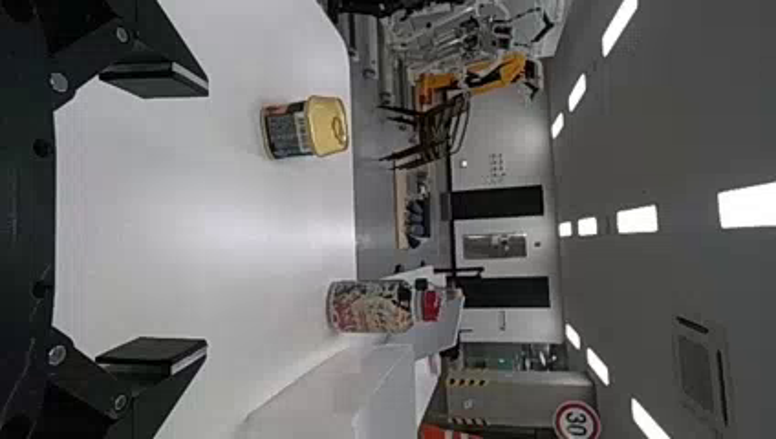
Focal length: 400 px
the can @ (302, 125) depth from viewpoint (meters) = 0.352
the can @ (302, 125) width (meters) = 0.049
